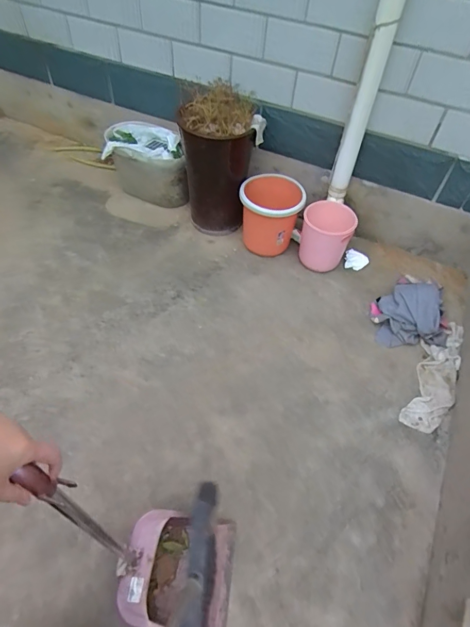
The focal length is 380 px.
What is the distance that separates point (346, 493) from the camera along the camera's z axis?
3.630 ft

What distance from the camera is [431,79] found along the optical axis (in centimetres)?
129.1

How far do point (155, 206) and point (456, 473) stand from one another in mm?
1646

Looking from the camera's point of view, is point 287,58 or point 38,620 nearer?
point 38,620

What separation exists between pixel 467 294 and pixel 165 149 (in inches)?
57.06

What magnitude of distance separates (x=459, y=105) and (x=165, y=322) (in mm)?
1299

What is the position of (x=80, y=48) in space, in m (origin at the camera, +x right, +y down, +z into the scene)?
(-0.752, -1.288, 1.862)

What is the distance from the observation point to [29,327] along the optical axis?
4.735ft

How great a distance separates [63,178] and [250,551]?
1.865 metres

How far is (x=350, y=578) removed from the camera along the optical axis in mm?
989

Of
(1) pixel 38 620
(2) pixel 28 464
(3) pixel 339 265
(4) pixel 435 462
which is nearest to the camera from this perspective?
(2) pixel 28 464

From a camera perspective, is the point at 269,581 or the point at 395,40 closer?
the point at 269,581

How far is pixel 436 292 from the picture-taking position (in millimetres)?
1485

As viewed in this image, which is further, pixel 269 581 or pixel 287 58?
pixel 287 58

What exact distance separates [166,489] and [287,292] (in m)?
0.862

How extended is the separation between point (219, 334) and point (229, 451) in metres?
0.445

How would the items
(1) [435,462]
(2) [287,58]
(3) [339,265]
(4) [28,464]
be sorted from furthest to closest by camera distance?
(3) [339,265] → (2) [287,58] → (1) [435,462] → (4) [28,464]

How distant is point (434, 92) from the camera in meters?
1.312

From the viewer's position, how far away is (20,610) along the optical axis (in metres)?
0.985

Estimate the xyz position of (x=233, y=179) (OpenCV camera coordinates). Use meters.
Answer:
(-0.006, -0.578, 1.650)

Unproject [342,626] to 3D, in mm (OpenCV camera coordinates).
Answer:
(265, 770, 944)

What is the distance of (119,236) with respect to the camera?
178.7 centimetres

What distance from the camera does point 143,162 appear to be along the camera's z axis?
5.728ft
